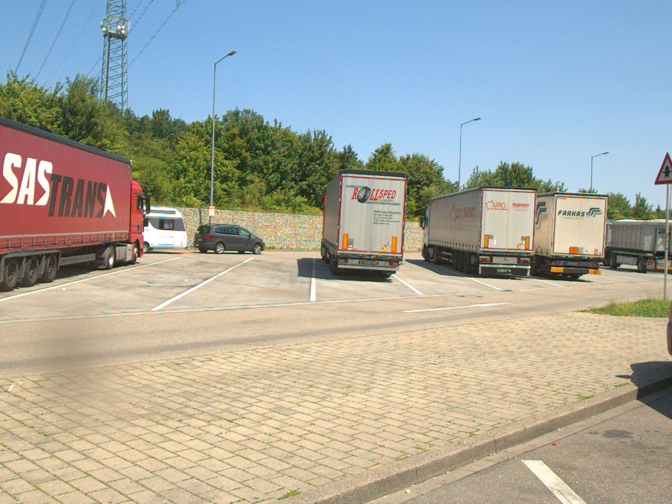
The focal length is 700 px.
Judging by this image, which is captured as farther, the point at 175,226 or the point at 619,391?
the point at 175,226

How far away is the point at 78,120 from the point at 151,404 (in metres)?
41.6

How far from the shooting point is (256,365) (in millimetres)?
8109

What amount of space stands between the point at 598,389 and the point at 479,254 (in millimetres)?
25385

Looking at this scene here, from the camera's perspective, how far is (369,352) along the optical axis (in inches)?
361

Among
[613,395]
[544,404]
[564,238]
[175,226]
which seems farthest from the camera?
[175,226]

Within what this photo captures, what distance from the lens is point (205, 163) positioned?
2032 inches

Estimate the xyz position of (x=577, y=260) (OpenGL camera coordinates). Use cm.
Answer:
(1142, -40, -3343)

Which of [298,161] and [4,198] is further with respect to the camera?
[298,161]

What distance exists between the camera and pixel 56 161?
65.2 feet

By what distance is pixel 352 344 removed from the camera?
31.8 feet

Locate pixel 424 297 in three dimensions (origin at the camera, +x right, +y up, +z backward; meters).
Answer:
(2.68, -1.30, -21.32)

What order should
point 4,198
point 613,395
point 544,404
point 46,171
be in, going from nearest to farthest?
1. point 544,404
2. point 613,395
3. point 4,198
4. point 46,171

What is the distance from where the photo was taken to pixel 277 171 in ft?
190

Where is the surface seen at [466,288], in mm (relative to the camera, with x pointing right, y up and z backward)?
(4680, -1262, -25295)

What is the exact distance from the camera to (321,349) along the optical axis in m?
9.12

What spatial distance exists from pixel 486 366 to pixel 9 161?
43.7 feet

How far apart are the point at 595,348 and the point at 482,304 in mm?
8389

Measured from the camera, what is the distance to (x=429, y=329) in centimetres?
1156

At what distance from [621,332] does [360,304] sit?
7.19 metres

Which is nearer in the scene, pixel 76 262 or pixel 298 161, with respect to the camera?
pixel 76 262

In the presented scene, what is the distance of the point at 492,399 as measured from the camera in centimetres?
682

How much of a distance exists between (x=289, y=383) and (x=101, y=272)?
62.7 ft
